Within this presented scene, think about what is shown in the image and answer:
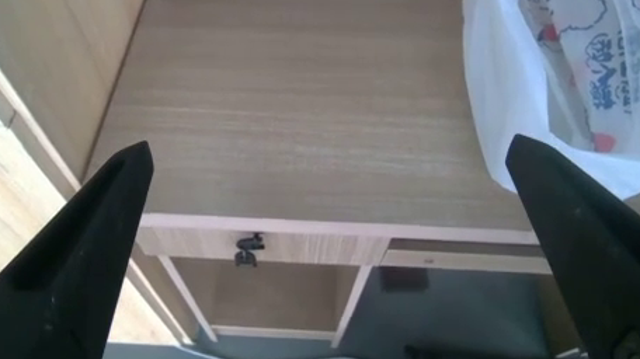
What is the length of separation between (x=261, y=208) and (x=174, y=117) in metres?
0.15

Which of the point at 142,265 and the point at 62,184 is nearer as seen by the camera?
the point at 62,184

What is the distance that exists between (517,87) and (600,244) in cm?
36.1

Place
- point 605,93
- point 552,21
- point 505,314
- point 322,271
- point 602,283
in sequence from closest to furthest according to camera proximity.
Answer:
1. point 602,283
2. point 605,93
3. point 552,21
4. point 322,271
5. point 505,314

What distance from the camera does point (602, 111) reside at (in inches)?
20.55

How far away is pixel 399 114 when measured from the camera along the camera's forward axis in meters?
0.53

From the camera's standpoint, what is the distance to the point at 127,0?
549 millimetres

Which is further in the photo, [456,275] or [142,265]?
[456,275]

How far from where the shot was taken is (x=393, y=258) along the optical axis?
57.8 cm

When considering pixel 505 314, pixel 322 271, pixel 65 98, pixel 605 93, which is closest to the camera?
pixel 65 98

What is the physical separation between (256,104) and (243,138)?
0.05m

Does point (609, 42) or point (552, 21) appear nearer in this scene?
point (609, 42)

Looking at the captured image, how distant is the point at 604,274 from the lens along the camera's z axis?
94 millimetres

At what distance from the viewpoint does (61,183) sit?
433 mm

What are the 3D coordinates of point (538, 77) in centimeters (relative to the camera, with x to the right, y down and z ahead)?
(18.7, -8.8, 41.7)

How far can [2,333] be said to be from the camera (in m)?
0.07

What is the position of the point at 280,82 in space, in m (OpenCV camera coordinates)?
(-0.048, -0.113, 0.544)

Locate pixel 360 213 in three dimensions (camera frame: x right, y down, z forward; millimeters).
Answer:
(37, 34, 457)

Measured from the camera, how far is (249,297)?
100.8 centimetres

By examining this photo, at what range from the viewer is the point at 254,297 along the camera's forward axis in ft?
3.31

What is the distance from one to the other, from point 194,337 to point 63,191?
0.70m

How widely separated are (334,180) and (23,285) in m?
0.40

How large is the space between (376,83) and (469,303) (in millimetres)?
800
